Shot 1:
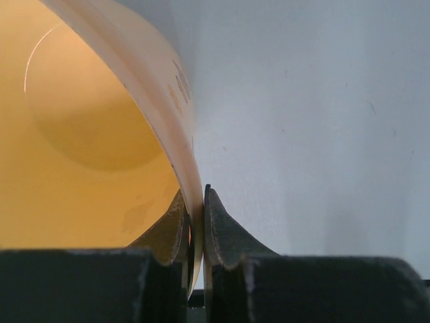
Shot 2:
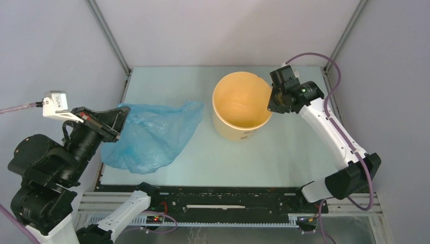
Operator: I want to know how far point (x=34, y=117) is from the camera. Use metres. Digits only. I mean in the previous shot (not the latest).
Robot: 0.233
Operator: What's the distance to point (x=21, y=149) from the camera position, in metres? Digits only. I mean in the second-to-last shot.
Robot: 0.224
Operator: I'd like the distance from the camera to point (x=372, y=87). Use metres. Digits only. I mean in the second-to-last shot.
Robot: 0.337
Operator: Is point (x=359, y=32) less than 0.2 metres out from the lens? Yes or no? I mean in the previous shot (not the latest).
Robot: no
